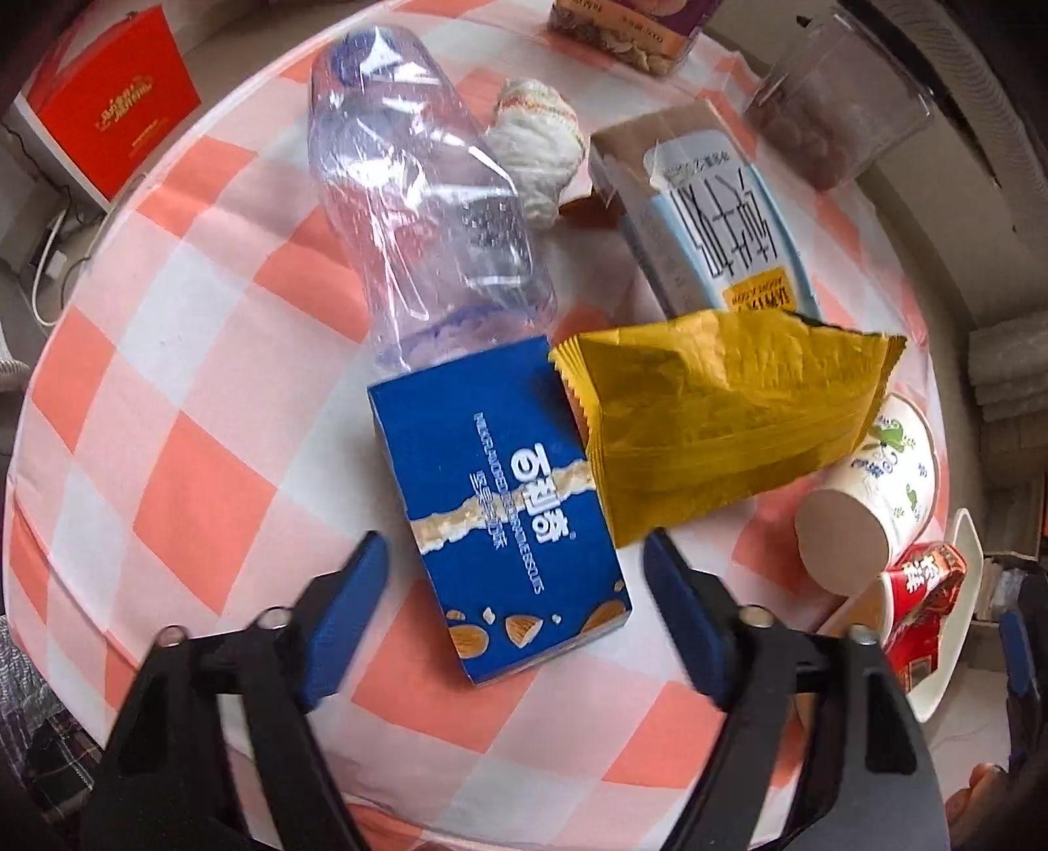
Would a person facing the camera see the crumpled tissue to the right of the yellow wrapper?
Yes.
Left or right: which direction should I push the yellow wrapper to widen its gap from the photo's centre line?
Right.
